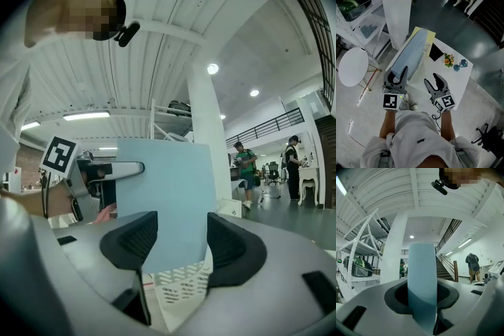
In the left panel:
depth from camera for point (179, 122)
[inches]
48.2

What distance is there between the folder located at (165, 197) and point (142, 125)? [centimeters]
344.9

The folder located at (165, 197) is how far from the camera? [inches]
7.9

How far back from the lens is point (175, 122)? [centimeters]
122.8

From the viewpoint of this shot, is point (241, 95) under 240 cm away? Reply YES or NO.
NO

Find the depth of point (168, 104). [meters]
2.190

